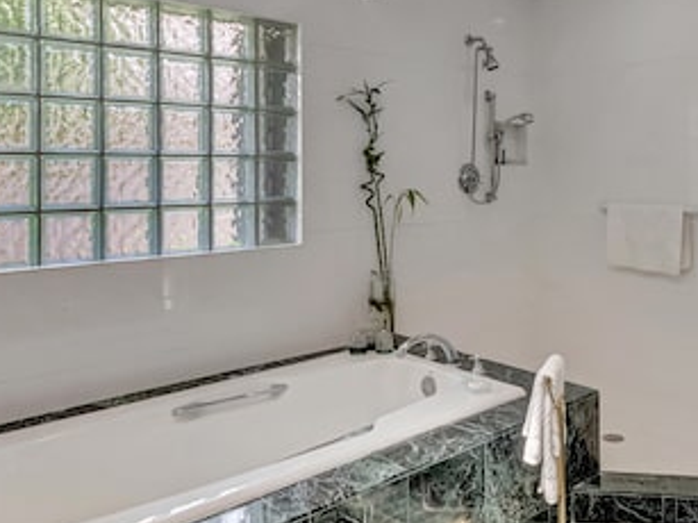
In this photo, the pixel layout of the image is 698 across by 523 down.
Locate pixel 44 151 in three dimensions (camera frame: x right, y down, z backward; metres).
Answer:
(-0.97, -0.37, -2.28)

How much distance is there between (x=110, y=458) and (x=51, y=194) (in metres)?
0.87

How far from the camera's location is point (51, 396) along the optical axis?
7.72ft

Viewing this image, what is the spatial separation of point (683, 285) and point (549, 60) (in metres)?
1.42

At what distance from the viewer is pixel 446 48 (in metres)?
3.16

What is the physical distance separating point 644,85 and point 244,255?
205cm

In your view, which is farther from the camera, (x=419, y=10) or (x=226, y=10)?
(x=419, y=10)

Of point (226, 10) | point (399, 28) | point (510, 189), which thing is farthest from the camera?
point (510, 189)

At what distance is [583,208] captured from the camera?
3.36 metres

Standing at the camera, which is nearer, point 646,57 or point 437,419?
point 437,419

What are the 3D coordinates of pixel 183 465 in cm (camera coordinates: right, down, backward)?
(-53, 66, -239)

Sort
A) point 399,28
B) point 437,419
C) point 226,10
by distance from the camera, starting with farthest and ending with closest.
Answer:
point 399,28 → point 226,10 → point 437,419

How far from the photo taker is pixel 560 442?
1.86m

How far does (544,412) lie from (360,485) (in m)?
0.53

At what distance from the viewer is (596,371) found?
11.1ft

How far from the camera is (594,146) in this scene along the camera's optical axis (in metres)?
3.25

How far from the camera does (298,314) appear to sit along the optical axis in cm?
284

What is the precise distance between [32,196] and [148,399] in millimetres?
775

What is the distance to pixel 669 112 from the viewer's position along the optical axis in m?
2.89

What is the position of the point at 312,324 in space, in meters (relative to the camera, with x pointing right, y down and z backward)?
(-0.13, 0.25, -2.89)

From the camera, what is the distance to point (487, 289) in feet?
11.4

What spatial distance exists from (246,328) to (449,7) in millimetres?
1817

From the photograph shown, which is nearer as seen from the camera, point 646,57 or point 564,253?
point 646,57
